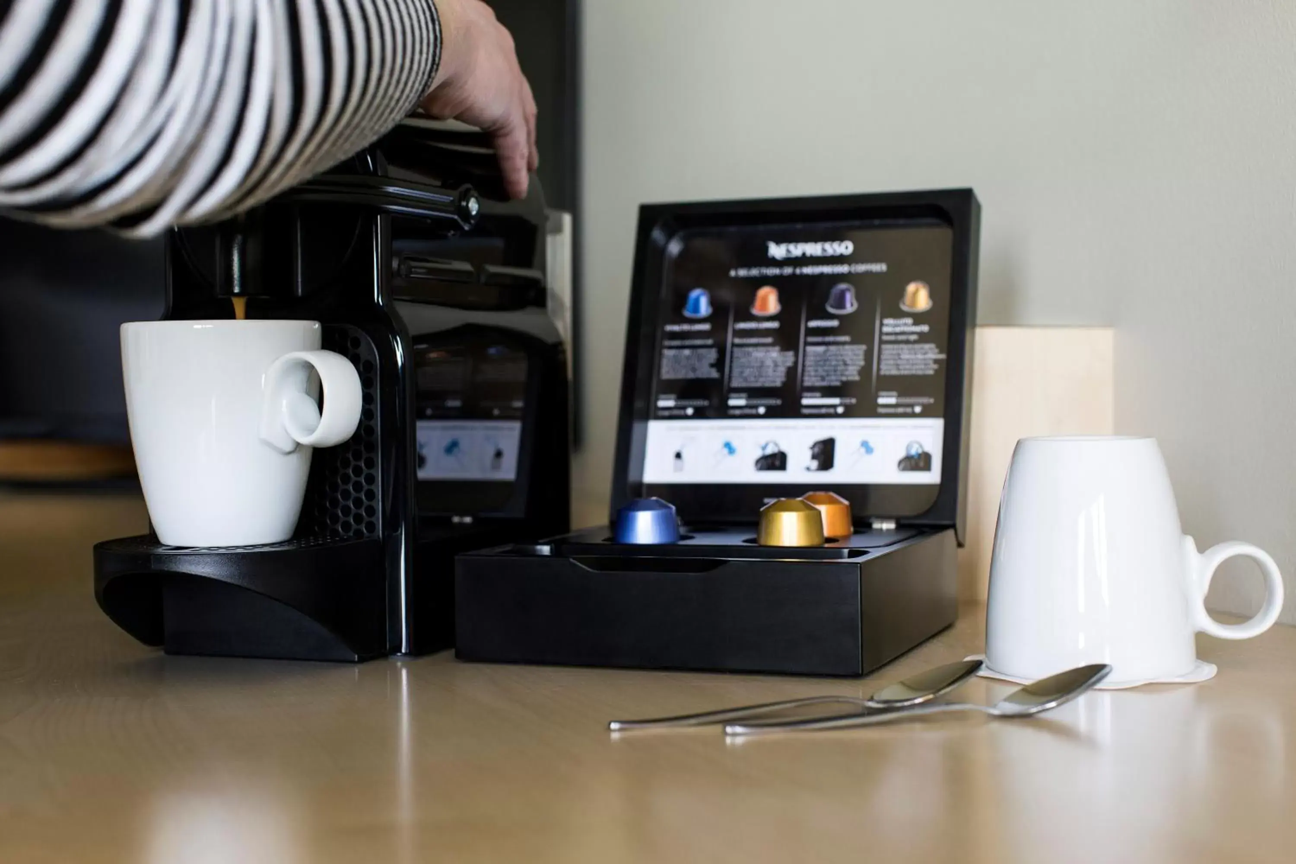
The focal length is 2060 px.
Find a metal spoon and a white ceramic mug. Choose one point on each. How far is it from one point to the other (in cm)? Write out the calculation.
Metal spoon: pixel (1002, 707), depth ≈ 74.6 cm
White ceramic mug: pixel (1103, 566), depth ≈ 77.7 cm
Offset in the image plane ≈ 6.6 cm
Depth offset = 77.7 - 74.6 = 3.1 cm
Straight-line distance = √(offset in the image plane² + depth offset²) = √(6.6² + 3.1²) = 7.3 cm
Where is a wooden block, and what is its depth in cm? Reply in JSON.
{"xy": [1024, 410], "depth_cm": 100.1}
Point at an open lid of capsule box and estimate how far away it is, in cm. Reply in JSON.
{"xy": [801, 355], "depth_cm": 100.9}
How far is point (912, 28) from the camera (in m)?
1.122
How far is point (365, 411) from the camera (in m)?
0.870
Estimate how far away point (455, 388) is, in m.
0.972
